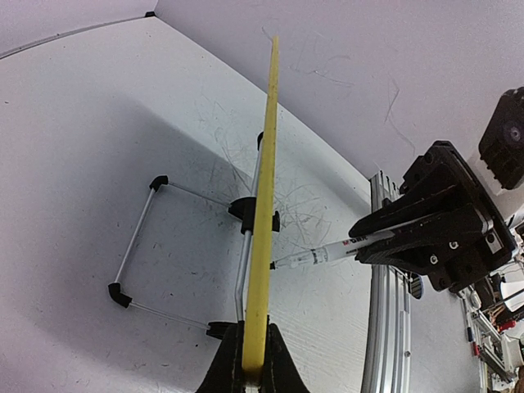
In the camera view, does sliding the yellow strip @ x=255, y=327 toward the marker @ x=337, y=250 mean moving it left or right?
right
If you scanned the image starting at its right edge, which would you reach last, the yellow strip @ x=255, y=327 or the marker @ x=337, y=250?
the yellow strip
